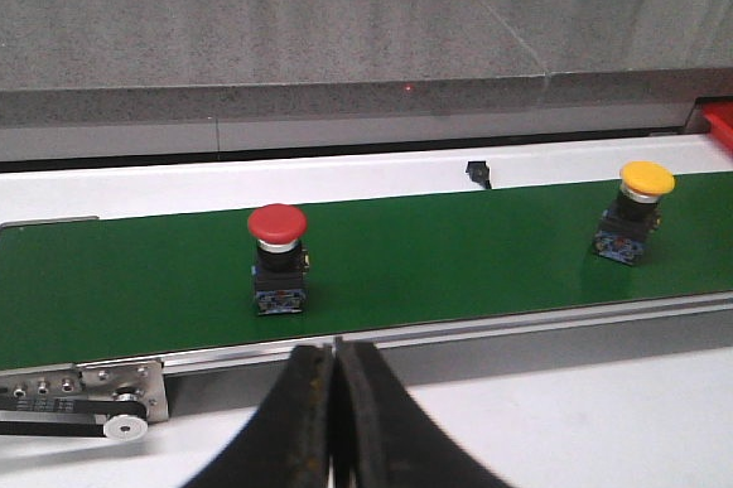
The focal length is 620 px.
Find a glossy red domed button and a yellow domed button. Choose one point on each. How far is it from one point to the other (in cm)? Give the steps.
Glossy red domed button: at (276, 225), depth ≈ 40.3 cm
Yellow domed button: at (647, 178), depth ≈ 45.2 cm
Gap across the image ≈ 26.7 cm
Depth gap = 45.2 − 40.3 = 4.9 cm
Straight-line distance = √(gap across the image² + depth gap²) = √(26.7² + 4.9²) = 27.1 cm
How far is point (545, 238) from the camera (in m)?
0.505
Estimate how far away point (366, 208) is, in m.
0.530
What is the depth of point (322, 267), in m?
0.472
